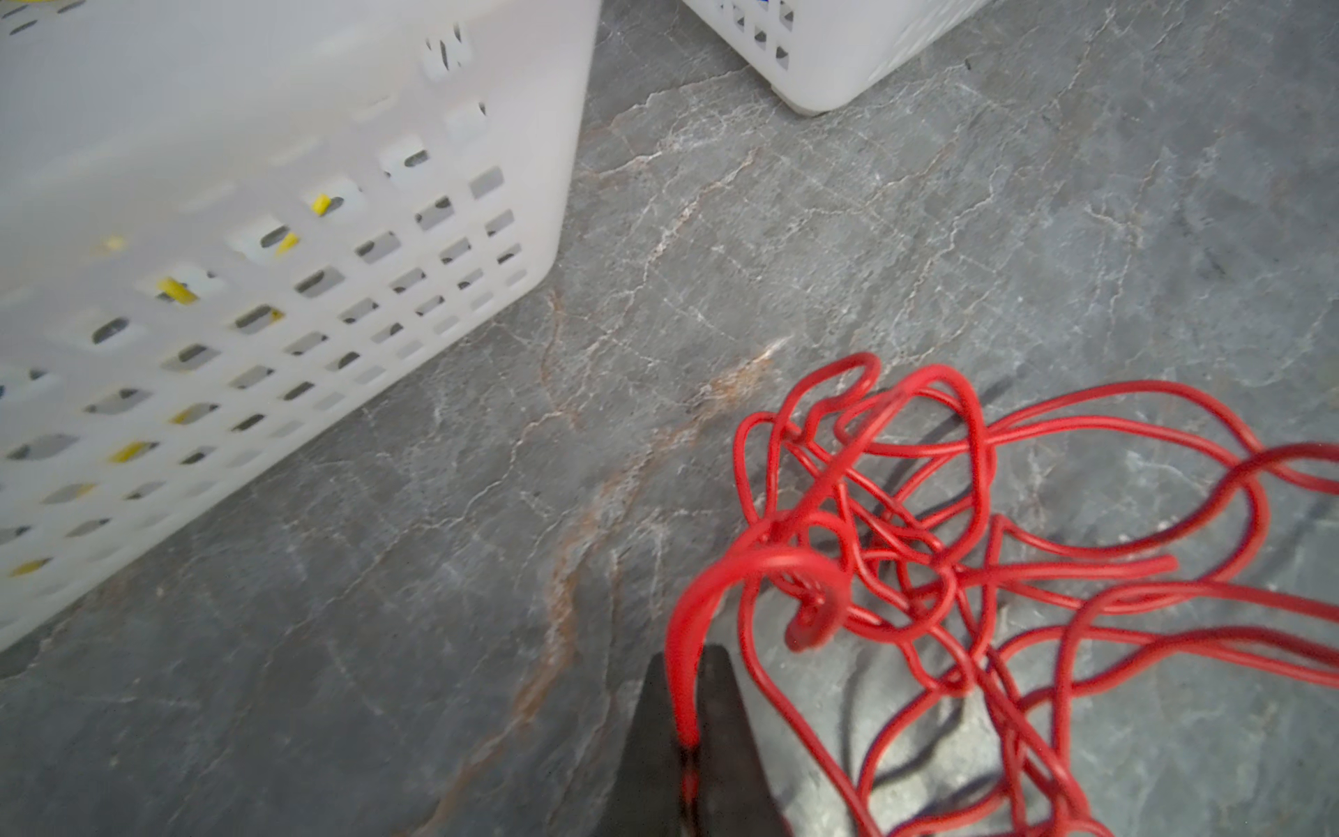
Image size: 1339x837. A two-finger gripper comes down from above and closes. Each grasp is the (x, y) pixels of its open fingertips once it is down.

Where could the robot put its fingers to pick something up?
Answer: [[795, 342], [843, 421]]

